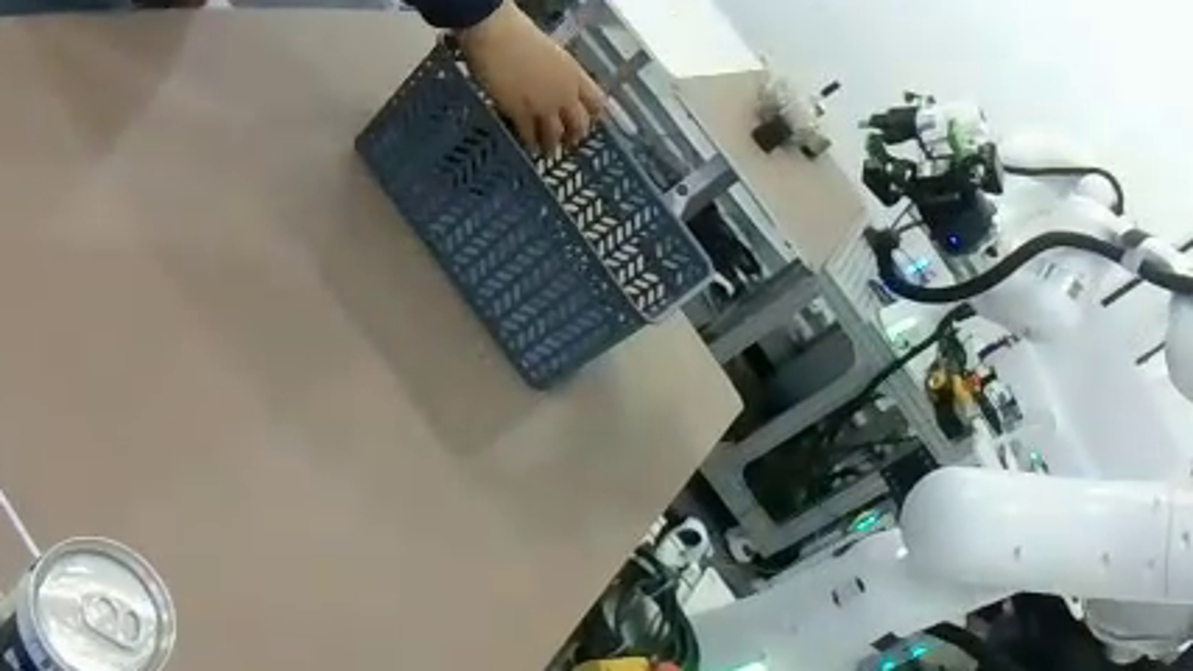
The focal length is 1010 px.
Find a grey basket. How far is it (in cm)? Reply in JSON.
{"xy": [562, 250], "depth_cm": 80.3}
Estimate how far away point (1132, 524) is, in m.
0.778
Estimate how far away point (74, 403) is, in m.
0.510
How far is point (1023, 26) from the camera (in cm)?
351.0
